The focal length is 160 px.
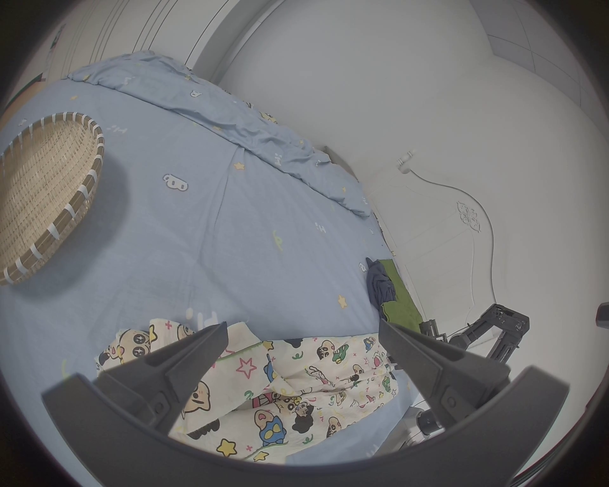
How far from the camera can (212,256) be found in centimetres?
24.2

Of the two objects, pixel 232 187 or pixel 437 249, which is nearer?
pixel 232 187

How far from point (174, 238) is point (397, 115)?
6.536ft

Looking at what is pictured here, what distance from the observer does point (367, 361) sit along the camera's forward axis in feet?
1.062

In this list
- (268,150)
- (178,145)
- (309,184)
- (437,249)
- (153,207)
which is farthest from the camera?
(437,249)

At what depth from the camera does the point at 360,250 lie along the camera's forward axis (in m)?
0.670

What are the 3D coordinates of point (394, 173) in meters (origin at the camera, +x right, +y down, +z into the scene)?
(0.744, -0.585, 1.201)

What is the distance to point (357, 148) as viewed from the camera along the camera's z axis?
5.145 feet

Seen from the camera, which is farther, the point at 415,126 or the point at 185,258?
the point at 415,126

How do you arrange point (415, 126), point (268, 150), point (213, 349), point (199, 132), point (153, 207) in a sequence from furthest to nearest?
point (415, 126) > point (268, 150) > point (199, 132) > point (153, 207) > point (213, 349)

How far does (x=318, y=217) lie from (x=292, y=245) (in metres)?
0.206

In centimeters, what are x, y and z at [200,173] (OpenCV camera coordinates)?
(-22.6, -15.4, 30.6)

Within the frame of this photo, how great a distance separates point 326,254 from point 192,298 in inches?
14.12

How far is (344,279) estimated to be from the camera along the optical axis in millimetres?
472

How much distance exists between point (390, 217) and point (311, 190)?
788 millimetres

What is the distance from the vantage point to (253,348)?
187 mm

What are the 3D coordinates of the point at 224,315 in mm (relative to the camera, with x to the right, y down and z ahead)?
(-114, 102, 207)

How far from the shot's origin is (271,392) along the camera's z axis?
6.98 inches

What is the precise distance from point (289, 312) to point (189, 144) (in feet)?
1.482

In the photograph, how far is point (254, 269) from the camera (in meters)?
0.287

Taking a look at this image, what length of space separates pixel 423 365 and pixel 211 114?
67.0 cm

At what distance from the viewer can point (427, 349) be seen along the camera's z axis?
5.2 cm

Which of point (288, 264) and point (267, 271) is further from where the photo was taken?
point (288, 264)
